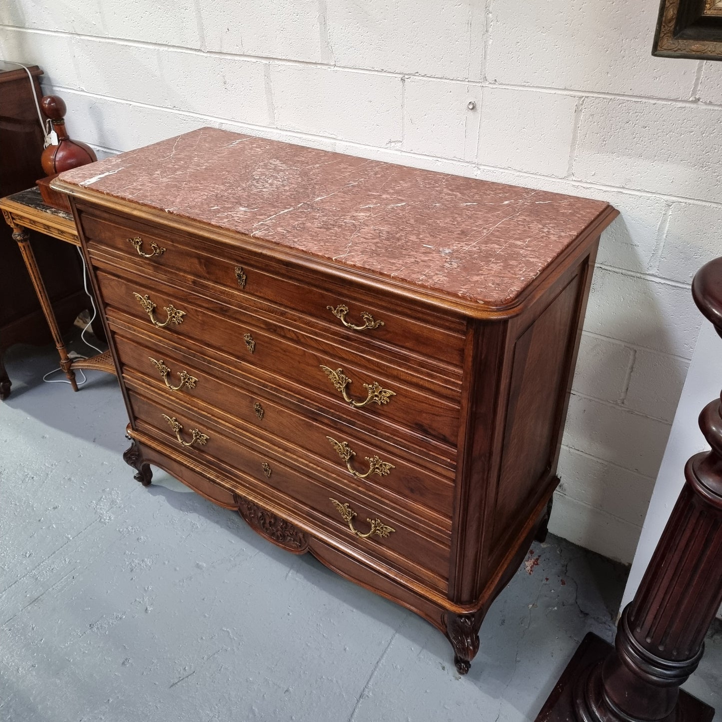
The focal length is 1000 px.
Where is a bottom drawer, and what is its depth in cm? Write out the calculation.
Location: (297, 492)
Endpoints: (130, 399), (446, 570)
Span in the image = sqrt((446 - 130)^2 + (570 - 399)^2) = 359 px
True span: about 92.1 cm
Depth = focal length * true span / span in the image = 1000 * 92.1 / 359 = 256.5 cm
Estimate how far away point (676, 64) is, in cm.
215.6
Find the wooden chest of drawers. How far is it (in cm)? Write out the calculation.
Location: (345, 354)
Endpoints: (85, 167), (548, 496)
Span in the image = sqrt((548 - 85)^2 + (496 - 167)^2) = 568 px
True span: about 133.3 cm
Depth = focal length * true span / span in the image = 1000 * 133.3 / 568 = 234.7 cm
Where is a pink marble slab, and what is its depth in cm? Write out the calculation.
Location: (355, 210)
Endpoints: (68, 171), (606, 223)
Span in the image = sqrt((606 - 68)^2 + (223 - 171)^2) = 541 px
True span: about 125.1 cm
Depth = focal length * true span / span in the image = 1000 * 125.1 / 541 = 231.2 cm
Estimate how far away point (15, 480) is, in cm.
314.9
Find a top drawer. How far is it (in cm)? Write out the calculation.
Location: (277, 287)
Endpoints: (81, 223), (462, 344)
Span in the image = sqrt((462 - 81)^2 + (344 - 223)^2) = 400 px
True span: about 88.5 cm
Depth = focal length * true span / span in the image = 1000 * 88.5 / 400 = 221.2 cm
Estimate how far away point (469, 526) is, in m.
2.226
